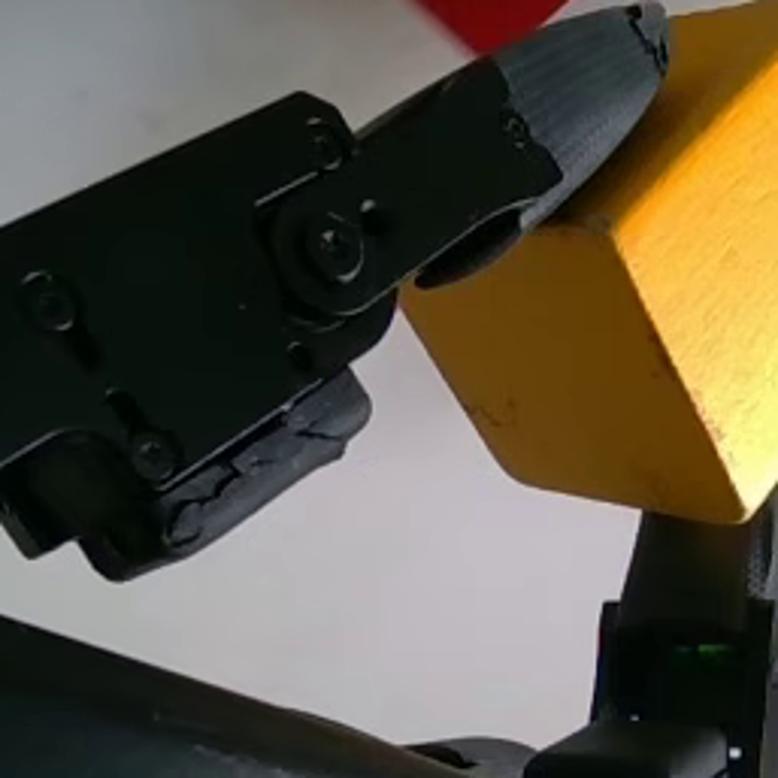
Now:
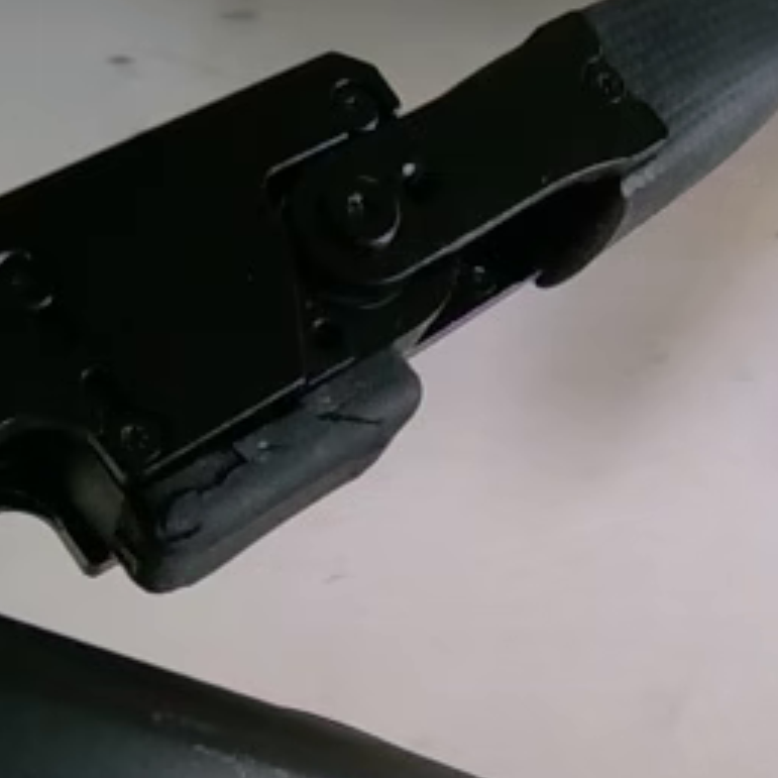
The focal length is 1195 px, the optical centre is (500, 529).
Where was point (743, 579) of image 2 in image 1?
[318, 573]
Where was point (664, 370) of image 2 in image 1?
hidden
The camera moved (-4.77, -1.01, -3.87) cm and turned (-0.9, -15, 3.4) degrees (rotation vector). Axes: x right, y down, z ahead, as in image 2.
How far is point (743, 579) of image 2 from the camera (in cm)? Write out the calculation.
Same point in image 1: (318, 573)
Lens distortion: small
With the camera's turn undone = (318, 573) rotated by (0.9, 15, -3.4) degrees = (635, 555)
Shift in x = 635 - 743 = -108 px
Pixels from centre = 635 - 500 = 135 px
Depth = (focal length * move right - pixels from centre * move ahead) / shift = (1195 * (-4.77) - 135 * (-3.87)) / (-108) = (-5700.15 - (-522.45)) / (-108) = -5177.7 / (-108) = 47.9 cm
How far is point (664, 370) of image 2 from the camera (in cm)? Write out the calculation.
Same point in image 1: hidden, so can't triangulate
Estimated depth ≈ 37.5 cm
